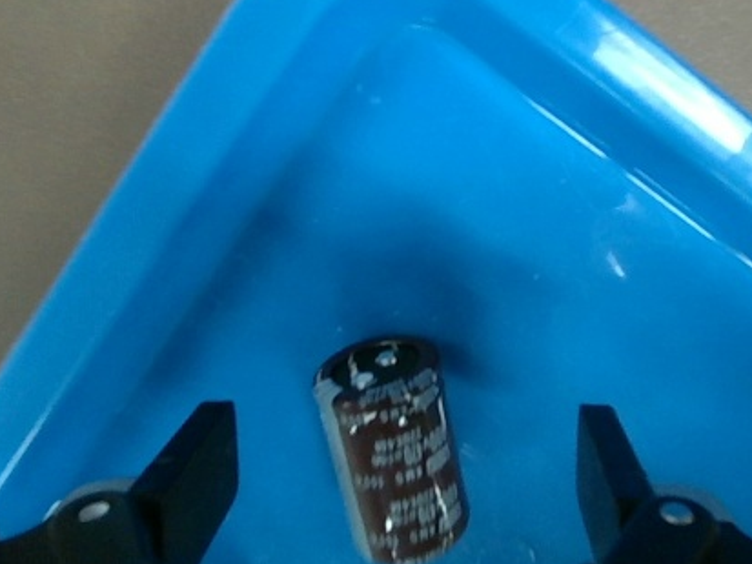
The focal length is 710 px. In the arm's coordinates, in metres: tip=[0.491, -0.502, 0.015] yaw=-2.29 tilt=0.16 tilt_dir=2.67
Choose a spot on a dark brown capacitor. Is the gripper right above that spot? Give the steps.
Dark brown capacitor: pixel (381, 388)
Spot straight below the gripper: (405, 452)
Gap right in the image ≈ -0.004 m
Gap up in the image ≈ 0.019 m
Image right, in the arm's axes = (cos(yaw), sin(yaw)) = (cos(-2.29), sin(-2.29)) = (-0.659, -0.752)
Image up, in the arm's axes = (-sin(yaw), cos(yaw)) = (0.752, -0.659)
Move = gap right * image right + gap up * image up = -0.004 * (-0.659, -0.752) + 0.019 * (0.752, -0.659) = (0.017, -0.010) m
Goal = tip + move = (0.491, -0.502) + (0.017, -0.010) = (0.508, -0.512) m
Length of the move = sqrt(0.017^2 + (-0.010)^2) = 0.01972 m
Lined up (within 0.02 m)? 0.01972 < 0.02, so yes
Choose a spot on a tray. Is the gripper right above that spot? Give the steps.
Tray: pixel (421, 137)
Spot straight below the gripper: (405, 452)
Gap right in the image ≈ 0.007 m
Gap up in the image ≈ 0.071 m
Image right, in the arm's axes = (cos(yaw), sin(yaw)) = (cos(-2.29), sin(-2.29)) = (-0.659, -0.752)
Image up, in the arm's axes = (-sin(yaw), cos(yaw)) = (0.752, -0.659)
Move = gap right * image right + gap up * image up = 0.007 * (-0.659, -0.752) + 0.071 * (0.752, -0.659) = (0.049, -0.052) m
Goal = tip + move = (0.491, -0.502) + (0.049, -0.052) = (0.540, -0.554) m
Length of the move = sqrt(0.049^2 + (-0.052)^2) = 0.071 m
Lined up (within 0.02 m)? 0.071 >= 0.02, so no
